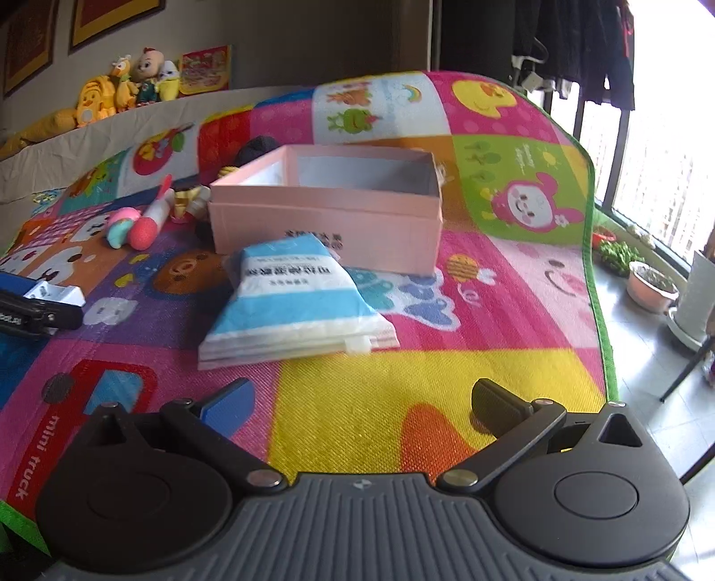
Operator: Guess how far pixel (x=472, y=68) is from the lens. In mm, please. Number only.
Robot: 782
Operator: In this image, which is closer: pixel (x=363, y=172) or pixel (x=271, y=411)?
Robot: pixel (x=271, y=411)
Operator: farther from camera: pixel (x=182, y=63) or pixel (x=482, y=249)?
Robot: pixel (x=182, y=63)
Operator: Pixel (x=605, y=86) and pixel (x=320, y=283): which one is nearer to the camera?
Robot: pixel (x=320, y=283)
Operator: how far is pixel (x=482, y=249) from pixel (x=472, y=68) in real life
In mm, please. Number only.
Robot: 807
